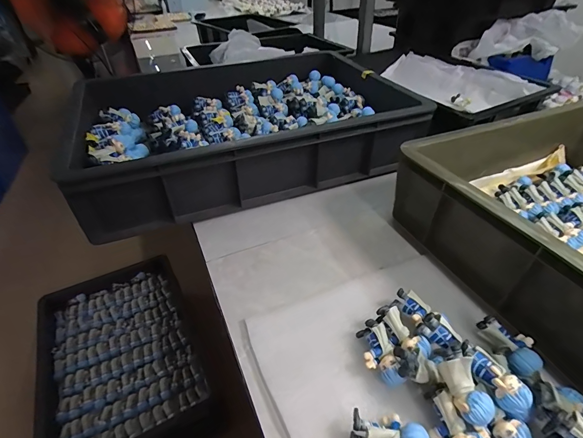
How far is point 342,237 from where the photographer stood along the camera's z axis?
1.661 ft

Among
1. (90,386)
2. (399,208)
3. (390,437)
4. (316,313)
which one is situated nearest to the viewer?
(390,437)

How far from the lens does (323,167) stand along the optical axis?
0.553 m

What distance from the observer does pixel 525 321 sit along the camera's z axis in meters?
0.362

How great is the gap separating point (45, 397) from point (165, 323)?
0.348m

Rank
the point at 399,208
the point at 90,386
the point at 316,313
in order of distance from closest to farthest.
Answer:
the point at 316,313 < the point at 399,208 < the point at 90,386

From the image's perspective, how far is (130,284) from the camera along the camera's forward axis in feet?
3.768

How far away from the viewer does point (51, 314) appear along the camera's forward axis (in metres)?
1.058

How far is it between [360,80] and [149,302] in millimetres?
913

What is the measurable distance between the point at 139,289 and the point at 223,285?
0.858 m

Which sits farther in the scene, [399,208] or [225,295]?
[399,208]

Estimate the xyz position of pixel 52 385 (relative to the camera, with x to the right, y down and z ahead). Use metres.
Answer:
(-0.647, 0.452, 0.894)

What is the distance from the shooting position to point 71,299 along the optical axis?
1.086 meters

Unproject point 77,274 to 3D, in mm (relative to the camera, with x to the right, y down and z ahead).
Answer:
(-1077, 279, 1661)

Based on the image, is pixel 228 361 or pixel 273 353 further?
pixel 228 361

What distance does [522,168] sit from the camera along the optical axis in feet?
1.856

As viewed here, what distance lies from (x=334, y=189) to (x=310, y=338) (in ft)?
0.942

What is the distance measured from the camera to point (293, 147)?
0.500 meters

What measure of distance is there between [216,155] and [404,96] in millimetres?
469

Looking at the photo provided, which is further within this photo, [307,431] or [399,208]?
[399,208]

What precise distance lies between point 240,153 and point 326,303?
23.7 cm

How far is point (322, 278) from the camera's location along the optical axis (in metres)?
0.430

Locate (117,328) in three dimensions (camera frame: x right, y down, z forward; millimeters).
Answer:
(-533, 335, 1011)
